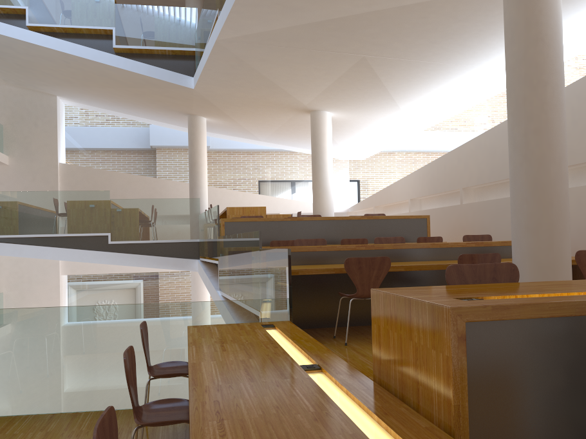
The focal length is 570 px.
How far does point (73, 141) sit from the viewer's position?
1478cm

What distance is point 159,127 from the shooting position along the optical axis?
49.9 feet

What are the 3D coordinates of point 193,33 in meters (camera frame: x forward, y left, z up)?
(10.78, 1.87, 3.48)

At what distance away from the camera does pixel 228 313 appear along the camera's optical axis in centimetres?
427

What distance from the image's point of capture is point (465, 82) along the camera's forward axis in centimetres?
887

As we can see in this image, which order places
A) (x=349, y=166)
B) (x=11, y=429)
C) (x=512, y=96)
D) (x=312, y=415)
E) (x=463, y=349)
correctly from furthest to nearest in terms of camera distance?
(x=349, y=166) > (x=512, y=96) > (x=11, y=429) > (x=312, y=415) > (x=463, y=349)

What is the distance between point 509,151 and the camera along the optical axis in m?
4.53

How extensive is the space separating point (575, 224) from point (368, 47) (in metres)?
3.41

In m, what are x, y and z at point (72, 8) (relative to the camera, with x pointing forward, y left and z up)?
(10.40, 3.98, 3.81)

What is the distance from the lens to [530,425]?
5.79 feet

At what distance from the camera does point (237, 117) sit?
42.0 feet

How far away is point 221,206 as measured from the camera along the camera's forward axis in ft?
49.7

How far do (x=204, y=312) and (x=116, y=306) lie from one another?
0.64 meters

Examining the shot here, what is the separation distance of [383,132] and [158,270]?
6.72 meters

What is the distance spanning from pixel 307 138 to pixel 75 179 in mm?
5962

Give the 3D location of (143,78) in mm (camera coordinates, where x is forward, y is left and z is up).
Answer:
(10799, 2803, 2657)

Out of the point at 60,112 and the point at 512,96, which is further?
the point at 60,112

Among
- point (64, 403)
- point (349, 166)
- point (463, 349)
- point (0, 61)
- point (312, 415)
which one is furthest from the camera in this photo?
point (349, 166)

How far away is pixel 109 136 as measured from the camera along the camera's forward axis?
49.1 feet

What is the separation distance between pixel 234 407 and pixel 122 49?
982 cm

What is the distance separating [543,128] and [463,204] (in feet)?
16.5
